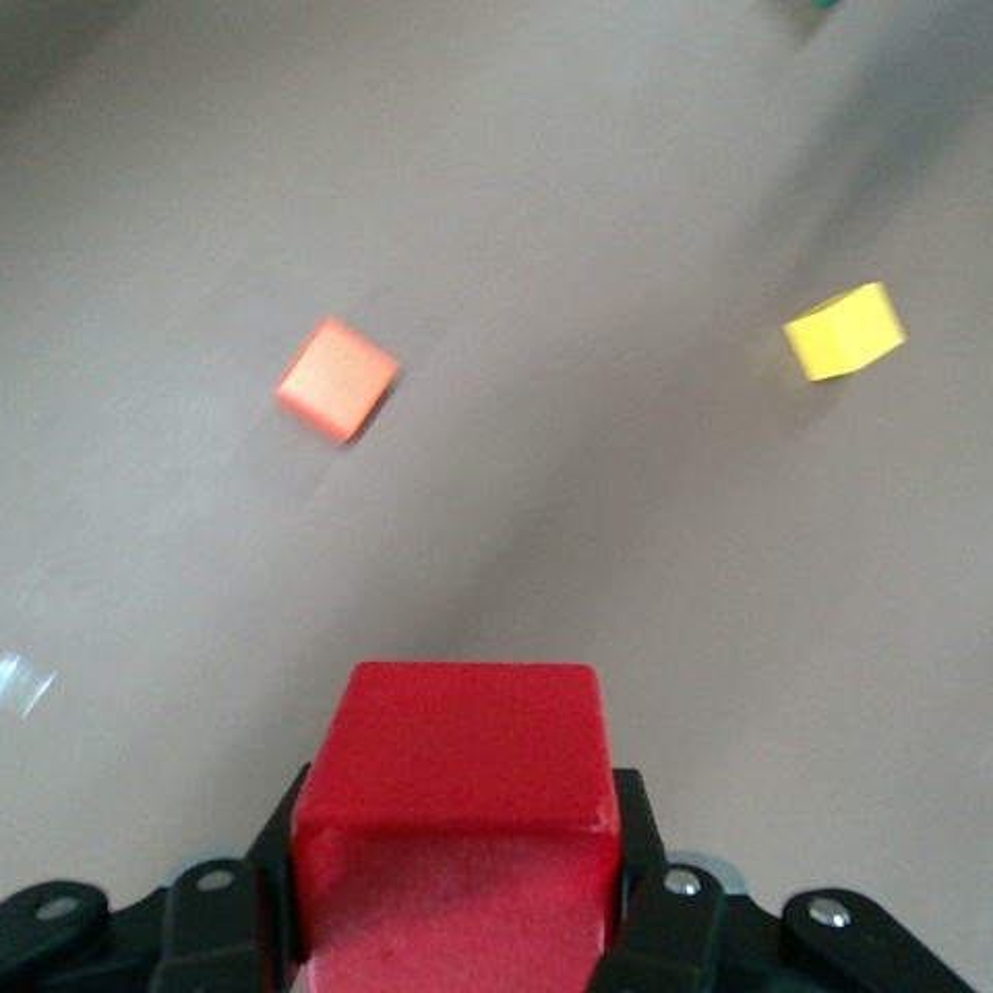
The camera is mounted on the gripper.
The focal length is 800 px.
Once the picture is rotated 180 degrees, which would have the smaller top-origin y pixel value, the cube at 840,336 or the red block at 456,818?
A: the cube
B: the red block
B
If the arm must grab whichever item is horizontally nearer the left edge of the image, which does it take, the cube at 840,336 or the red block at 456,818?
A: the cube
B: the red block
B
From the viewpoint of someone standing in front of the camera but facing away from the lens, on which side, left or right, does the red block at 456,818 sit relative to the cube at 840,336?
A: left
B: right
A
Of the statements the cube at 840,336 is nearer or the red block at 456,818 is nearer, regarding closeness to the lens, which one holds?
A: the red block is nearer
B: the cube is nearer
A
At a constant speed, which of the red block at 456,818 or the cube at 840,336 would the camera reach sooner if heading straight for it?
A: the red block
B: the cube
A
